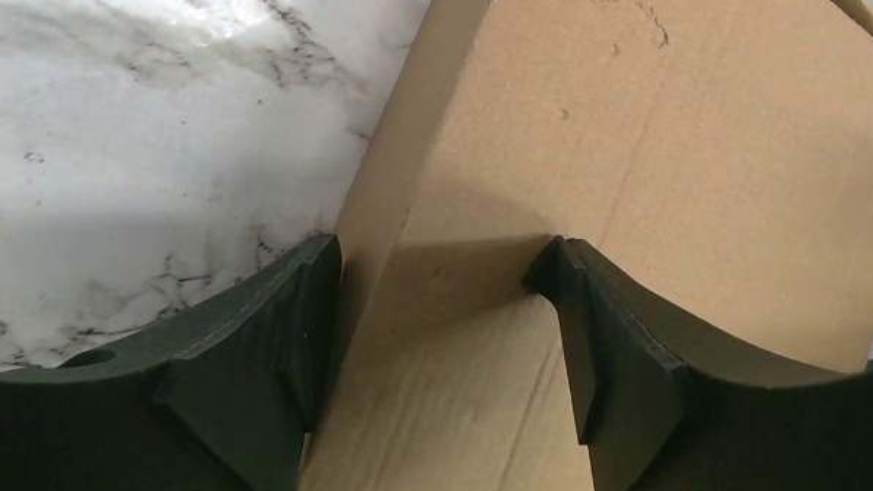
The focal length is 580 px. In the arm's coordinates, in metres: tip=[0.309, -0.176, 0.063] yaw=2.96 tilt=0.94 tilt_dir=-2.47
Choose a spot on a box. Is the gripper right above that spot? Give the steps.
Box: pixel (642, 76)
Where the gripper would land: (447, 252)
Offset right in the picture ≈ 0.047 m
Offset up in the picture ≈ 0.044 m
Picture right, in the arm's axes = (cos(yaw), sin(yaw)) = (cos(2.96), sin(2.96)) = (-0.984, 0.181)
Picture up, in the arm's axes = (-sin(yaw), cos(yaw)) = (-0.181, -0.984)
Move = offset right × picture right + offset up × picture up = 0.047 × (-0.984, 0.181) + 0.044 × (-0.181, -0.984) = (-0.054, -0.035) m
Target = tip + move = (0.309, -0.176) + (-0.054, -0.035) = (0.255, -0.211) m
Length of the move = √((-0.054)² + (-0.035)²) = 0.064 m
Lined up (within 0.02 m)? 0.064 ≥ 0.02, so no
